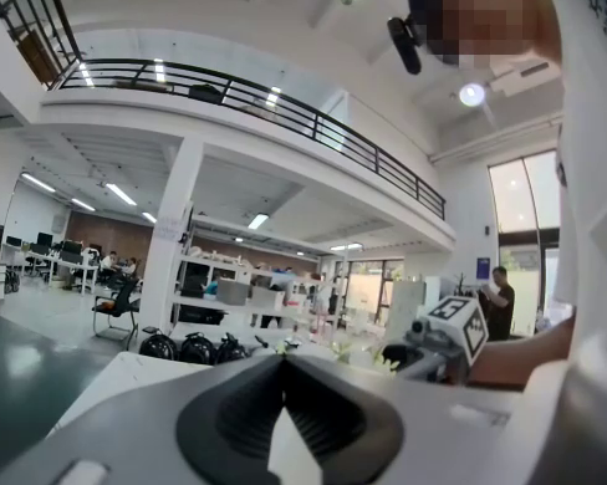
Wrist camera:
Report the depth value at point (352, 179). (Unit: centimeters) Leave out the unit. 260.3
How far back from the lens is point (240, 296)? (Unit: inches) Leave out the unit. 72.8
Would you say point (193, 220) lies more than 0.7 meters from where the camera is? yes
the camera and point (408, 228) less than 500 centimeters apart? yes
